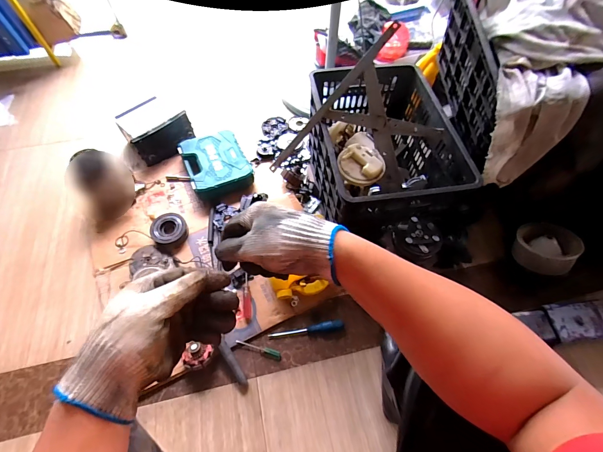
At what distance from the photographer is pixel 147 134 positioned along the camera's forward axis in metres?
1.02

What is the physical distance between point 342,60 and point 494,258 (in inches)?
37.13

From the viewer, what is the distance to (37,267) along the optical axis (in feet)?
2.97

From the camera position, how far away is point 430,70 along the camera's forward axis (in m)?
1.10

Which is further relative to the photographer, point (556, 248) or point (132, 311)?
point (556, 248)

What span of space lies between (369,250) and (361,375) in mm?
616

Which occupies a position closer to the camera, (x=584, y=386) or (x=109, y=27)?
(x=584, y=386)

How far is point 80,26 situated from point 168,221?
50.12 inches

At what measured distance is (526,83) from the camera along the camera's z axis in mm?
659

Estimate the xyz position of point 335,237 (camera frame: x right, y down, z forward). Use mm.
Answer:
(32, 11, 285)

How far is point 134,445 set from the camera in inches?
24.72

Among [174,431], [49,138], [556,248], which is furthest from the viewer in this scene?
[49,138]

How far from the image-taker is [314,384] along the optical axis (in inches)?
29.96

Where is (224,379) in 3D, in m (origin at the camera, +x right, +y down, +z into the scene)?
(-0.191, 0.383, 0.760)

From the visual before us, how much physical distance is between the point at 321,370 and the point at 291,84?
1.28m

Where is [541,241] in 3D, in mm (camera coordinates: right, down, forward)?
(666, 42, 852)

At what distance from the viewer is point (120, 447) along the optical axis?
25.2 centimetres

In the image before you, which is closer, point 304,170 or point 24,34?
point 304,170

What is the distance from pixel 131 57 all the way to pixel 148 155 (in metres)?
0.93

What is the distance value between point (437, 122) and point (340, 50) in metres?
0.62

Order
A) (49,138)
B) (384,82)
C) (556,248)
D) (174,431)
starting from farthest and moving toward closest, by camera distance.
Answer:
(49,138), (384,82), (556,248), (174,431)

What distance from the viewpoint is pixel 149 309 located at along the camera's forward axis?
0.853 ft

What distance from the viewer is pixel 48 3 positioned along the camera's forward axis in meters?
1.28
